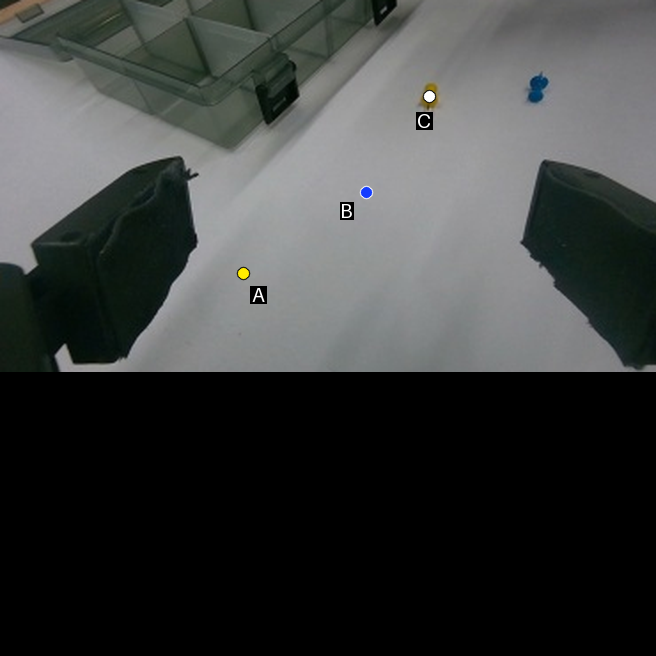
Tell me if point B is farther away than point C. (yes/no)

No

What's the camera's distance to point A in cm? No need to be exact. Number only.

16

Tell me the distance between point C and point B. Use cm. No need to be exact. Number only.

7

